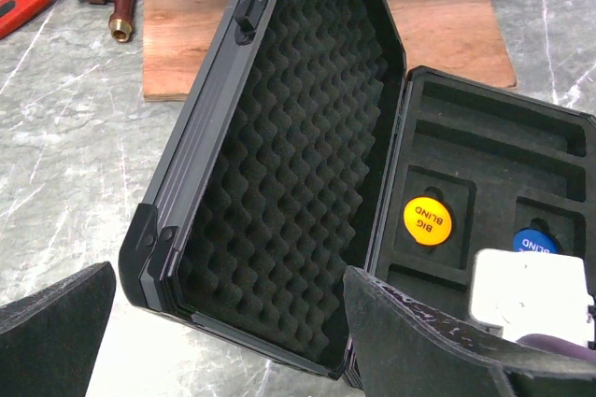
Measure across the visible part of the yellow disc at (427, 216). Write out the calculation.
Real span: about 4.8 cm
Opposite edges: (427, 197), (427, 245)
Span in the image = 245 - 197 = 48 px
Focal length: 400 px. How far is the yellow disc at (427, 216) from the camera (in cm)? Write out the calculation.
Distance from the camera = focal length * real span / span in the image = 400 * 4.8 / 48 = 40.0 cm
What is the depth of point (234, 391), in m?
0.361
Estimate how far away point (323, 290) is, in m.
0.324
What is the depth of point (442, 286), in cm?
36.8
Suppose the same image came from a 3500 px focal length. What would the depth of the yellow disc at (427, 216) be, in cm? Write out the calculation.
Distance from the camera = focal length * real span / span in the image = 3500 * 4.8 / 48 = 350.0 cm
